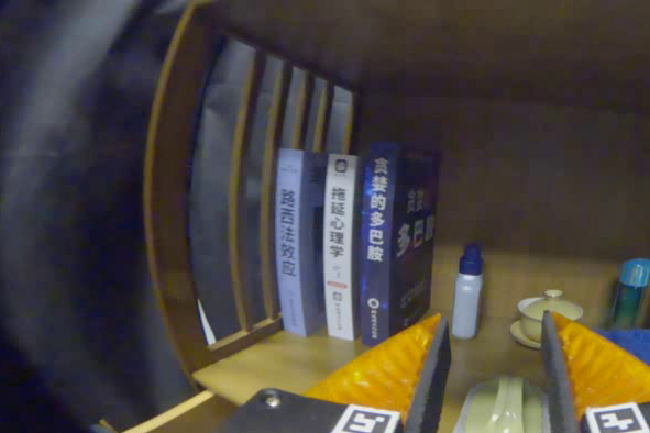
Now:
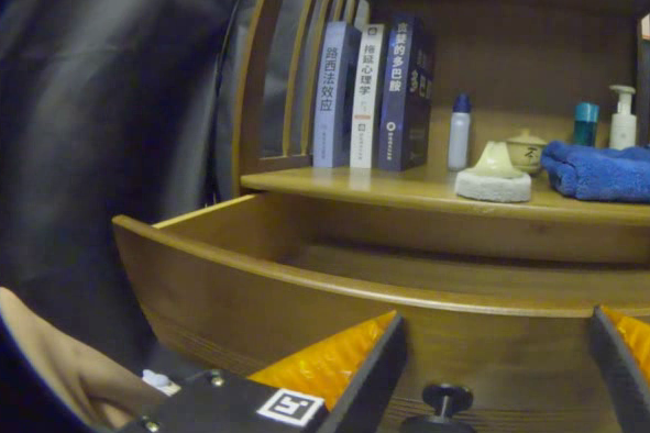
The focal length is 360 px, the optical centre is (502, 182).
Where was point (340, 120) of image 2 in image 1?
[309, 287]
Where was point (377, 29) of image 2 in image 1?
[348, 163]
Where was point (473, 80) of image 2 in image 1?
[491, 212]
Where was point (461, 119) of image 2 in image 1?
[469, 283]
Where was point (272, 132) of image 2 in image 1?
[252, 244]
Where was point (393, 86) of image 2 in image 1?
[372, 253]
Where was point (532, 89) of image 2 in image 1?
[567, 225]
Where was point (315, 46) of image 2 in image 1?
[264, 182]
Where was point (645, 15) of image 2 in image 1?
out of view
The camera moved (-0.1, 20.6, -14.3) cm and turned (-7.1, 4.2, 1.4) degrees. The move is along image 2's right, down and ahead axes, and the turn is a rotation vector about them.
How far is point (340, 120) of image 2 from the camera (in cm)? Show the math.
In image 1: (309, 287)
Lens distortion: too large to triangulate
Depth by eye ≈ 49.6 cm
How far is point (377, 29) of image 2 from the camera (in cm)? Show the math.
In image 1: (348, 163)
Lens distortion: too large to triangulate
Depth by eye ≈ 48.7 cm
